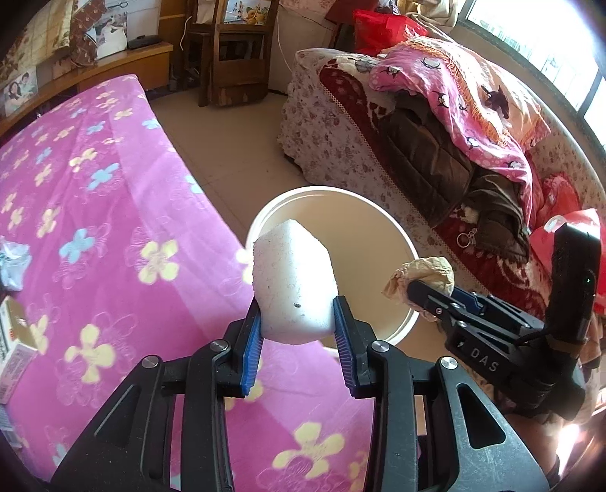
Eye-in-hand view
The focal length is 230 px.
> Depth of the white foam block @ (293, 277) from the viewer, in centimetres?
Measured from the camera, the white foam block @ (293, 277) is 10.2 cm away.
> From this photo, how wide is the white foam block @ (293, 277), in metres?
Side to side, the width of the white foam block @ (293, 277) is about 0.040 m.
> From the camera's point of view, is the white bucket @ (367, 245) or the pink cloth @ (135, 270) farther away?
Out of the pink cloth @ (135, 270) and the white bucket @ (367, 245), the one further from the camera is the white bucket.
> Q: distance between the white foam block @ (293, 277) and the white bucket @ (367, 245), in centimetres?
The vector from the white foam block @ (293, 277) to the white bucket @ (367, 245) has a length of 34.9 cm.
